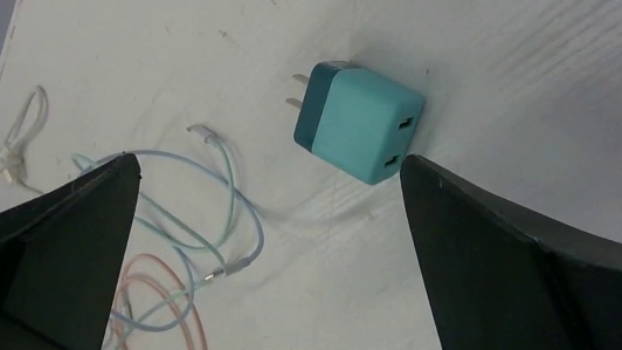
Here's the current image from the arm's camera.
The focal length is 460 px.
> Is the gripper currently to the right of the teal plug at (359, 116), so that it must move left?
no
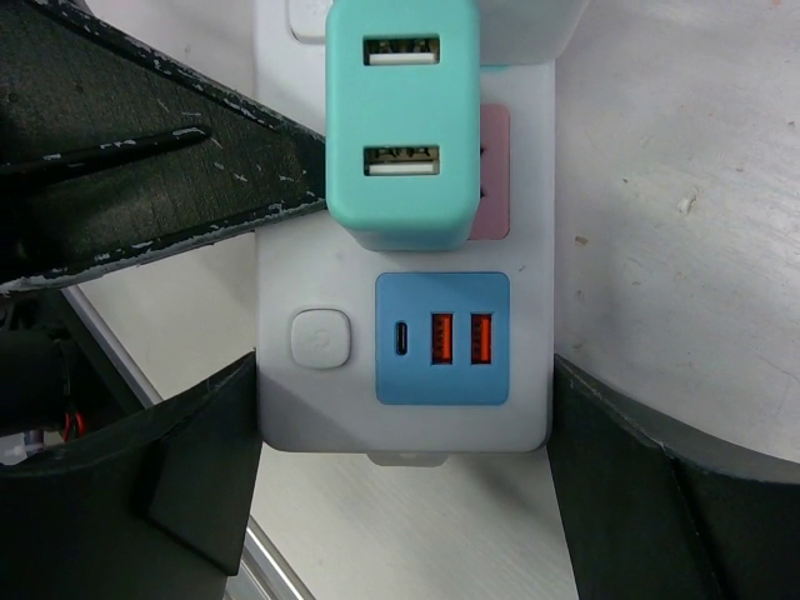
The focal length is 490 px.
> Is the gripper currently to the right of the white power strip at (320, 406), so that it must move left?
yes
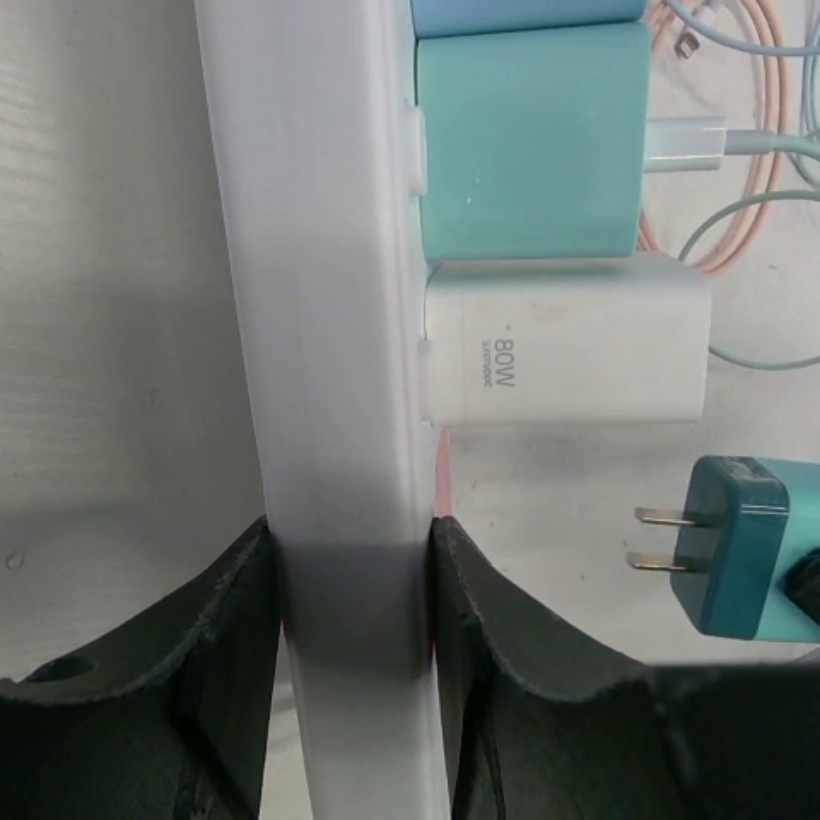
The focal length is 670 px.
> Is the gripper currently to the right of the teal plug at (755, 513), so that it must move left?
no
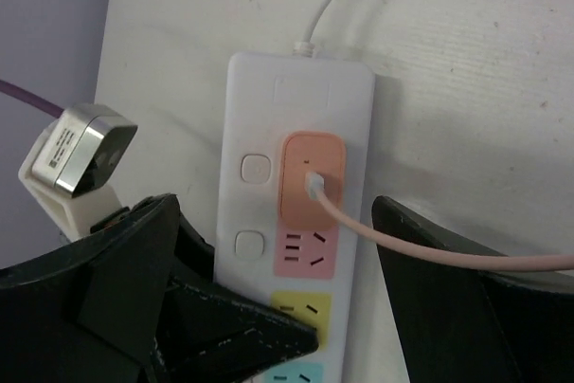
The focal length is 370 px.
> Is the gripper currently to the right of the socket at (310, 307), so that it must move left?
no
